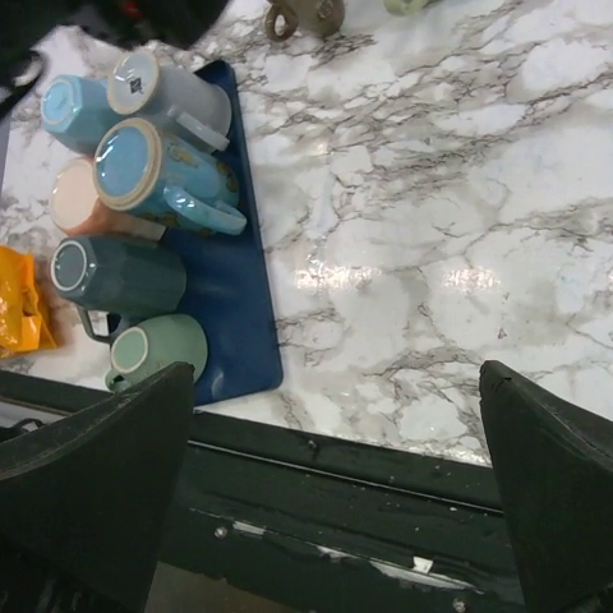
- Is the blue mug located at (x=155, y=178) closer to the left or right edge of the photo?
- left
- Without any mirroring error, which side of the gripper does the handle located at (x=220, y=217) show up on in the camera image, left or right?
- left
- If a printed copy of the photo were rotated by 180 degrees twice, where would the blue mug be, right or left?
- left
- During a right-to-left gripper sweep in the camera's view, is the handle reached before or after the gripper's present spot?
- after
